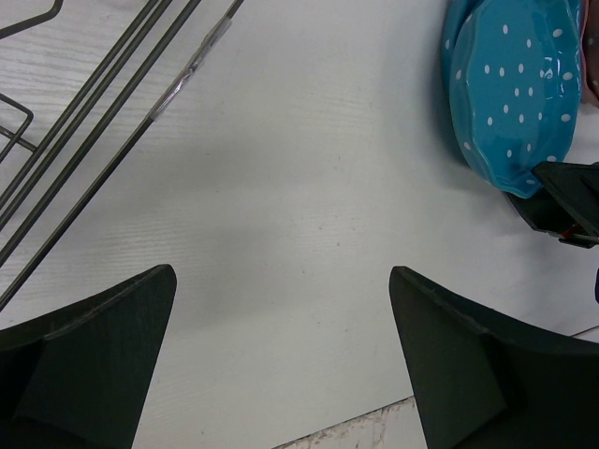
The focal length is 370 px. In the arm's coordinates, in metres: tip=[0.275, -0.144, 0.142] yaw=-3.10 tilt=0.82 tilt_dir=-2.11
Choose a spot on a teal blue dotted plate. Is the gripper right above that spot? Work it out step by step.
Teal blue dotted plate: pixel (515, 79)
Spot straight below the gripper: (196, 220)
Offset right in the image ≈ 0.285 m
Offset up in the image ≈ 0.111 m
Image right, in the arm's axes = (cos(yaw), sin(yaw)) = (cos(-3.10), sin(-3.10)) = (-0.999, -0.042)
Image up, in the arm's axes = (-sin(yaw), cos(yaw)) = (0.042, -0.999)
Move = offset right × image right + offset up × image up = 0.285 × (-0.999, -0.042) + 0.111 × (0.042, -0.999) = (-0.280, -0.123) m
New position = tip + move = (0.275, -0.144) + (-0.280, -0.123) = (-0.005, -0.267) m
Distance to move = √((-0.280)² + (-0.123)²) = 0.306 m
Lined up (within 0.02 m)? 0.306 ≥ 0.02, so no
